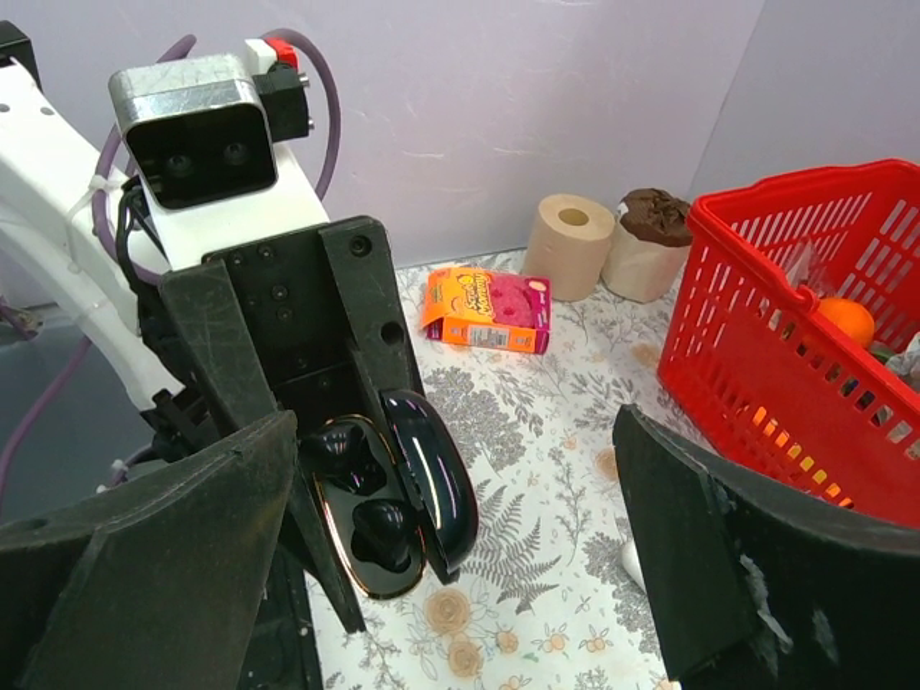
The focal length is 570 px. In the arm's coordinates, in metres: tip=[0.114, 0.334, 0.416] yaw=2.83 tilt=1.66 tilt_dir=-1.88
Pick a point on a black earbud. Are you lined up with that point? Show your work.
Black earbud: pixel (384, 523)
Where the gripper would land if lowered vertically: (453, 442)
Error right in the image: about -0.017 m
Error up in the image: about -0.019 m
Image right, in the arm's axes = (cos(yaw), sin(yaw)) = (cos(2.83), sin(2.83)) = (-0.952, 0.307)
Image up, in the arm's axes = (-sin(yaw), cos(yaw)) = (-0.307, -0.952)
Move = error right * image right + error up * image up = -0.017 * (-0.952, 0.307) + (-0.019) * (-0.307, -0.952) = (0.022, 0.013) m
Target = tip + move = (0.114, 0.334) + (0.022, 0.013) = (0.136, 0.347) m
Distance to move = sqrt(0.022^2 + 0.013^2) = 0.026 m
Lined up (within 0.02 m)? 0.026 >= 0.02, so no
